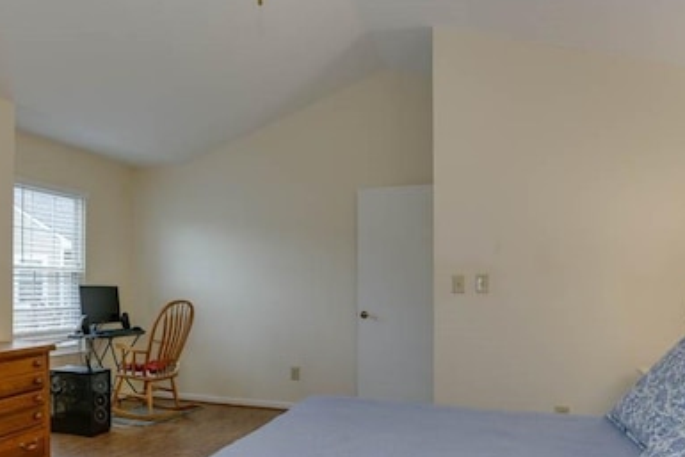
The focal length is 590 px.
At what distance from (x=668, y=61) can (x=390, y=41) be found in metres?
1.65

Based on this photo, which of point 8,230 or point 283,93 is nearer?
point 8,230

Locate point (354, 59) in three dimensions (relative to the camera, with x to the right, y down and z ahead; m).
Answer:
(0.07, -1.25, 4.56)

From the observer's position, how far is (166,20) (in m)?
3.30

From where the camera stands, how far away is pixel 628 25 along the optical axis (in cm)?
329

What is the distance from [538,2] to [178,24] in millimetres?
1924

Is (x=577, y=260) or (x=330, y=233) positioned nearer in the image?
(x=577, y=260)

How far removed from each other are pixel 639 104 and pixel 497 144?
772 millimetres

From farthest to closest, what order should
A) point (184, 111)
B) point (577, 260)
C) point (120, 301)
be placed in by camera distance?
1. point (120, 301)
2. point (184, 111)
3. point (577, 260)

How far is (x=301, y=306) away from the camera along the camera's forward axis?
506 centimetres

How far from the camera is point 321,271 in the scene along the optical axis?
5039mm

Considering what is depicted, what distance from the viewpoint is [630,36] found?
3.38 meters

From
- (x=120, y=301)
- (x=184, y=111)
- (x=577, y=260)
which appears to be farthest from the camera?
(x=120, y=301)

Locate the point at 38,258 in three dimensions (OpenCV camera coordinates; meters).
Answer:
(-2.43, 0.24, 4.47)

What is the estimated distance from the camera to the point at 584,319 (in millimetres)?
3513

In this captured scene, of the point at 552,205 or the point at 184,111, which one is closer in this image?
the point at 552,205

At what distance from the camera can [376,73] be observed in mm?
5015

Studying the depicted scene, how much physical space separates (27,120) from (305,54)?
79.8 inches

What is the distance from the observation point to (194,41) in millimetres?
3605

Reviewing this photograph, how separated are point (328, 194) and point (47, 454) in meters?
2.97

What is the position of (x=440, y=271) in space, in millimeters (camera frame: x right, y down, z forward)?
(584, 268, 3666)

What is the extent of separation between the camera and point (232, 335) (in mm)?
5202

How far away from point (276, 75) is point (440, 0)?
1.39m
